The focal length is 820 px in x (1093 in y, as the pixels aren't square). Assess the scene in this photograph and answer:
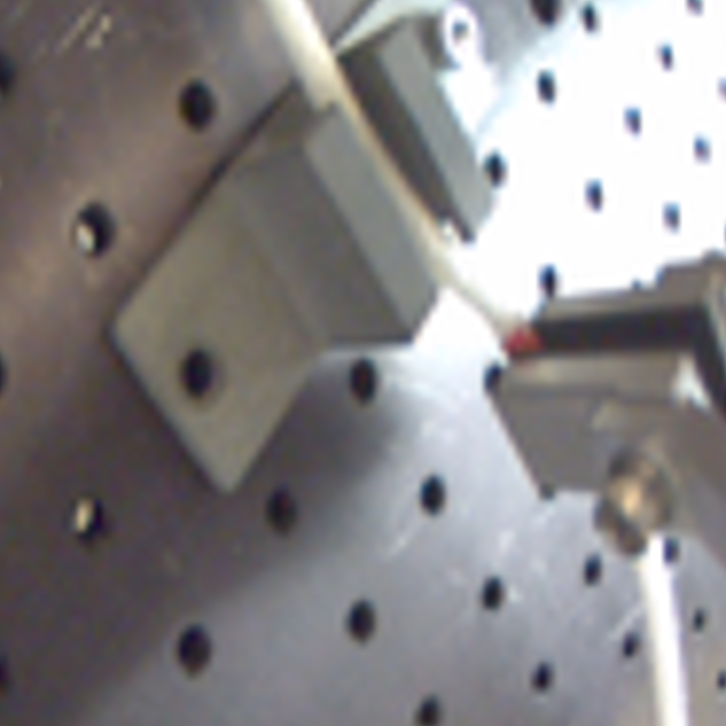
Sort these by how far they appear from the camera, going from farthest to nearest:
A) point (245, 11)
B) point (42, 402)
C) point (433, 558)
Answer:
point (433, 558)
point (245, 11)
point (42, 402)

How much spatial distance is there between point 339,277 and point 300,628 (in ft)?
0.17

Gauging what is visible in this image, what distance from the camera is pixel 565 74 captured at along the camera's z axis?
7.45 inches

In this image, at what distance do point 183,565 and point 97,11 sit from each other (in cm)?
7.0

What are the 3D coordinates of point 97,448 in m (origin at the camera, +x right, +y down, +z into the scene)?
(-0.042, 0.010, 0.125)

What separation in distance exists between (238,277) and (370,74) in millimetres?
33

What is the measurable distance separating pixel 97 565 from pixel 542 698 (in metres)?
0.11

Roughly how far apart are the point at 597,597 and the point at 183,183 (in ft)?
0.41

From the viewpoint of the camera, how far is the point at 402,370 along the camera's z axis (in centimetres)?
16.0

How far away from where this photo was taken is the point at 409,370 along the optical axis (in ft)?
0.53

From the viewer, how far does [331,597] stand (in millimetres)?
150

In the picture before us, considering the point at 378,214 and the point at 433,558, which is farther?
the point at 433,558

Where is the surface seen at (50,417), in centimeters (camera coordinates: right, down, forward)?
(-4.8, 0.6, 12.1)

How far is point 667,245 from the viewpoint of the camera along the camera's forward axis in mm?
214

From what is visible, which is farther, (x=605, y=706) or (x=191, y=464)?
(x=605, y=706)

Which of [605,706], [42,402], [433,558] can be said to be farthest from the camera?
[605,706]

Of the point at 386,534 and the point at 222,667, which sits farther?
the point at 386,534

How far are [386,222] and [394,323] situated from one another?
1.2 cm

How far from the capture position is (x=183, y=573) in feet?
0.44

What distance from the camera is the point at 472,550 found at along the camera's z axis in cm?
17.0

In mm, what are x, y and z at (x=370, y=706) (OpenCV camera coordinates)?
(2, 51, 155)

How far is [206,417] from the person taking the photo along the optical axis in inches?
5.20

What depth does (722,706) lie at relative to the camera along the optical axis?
23.4 cm
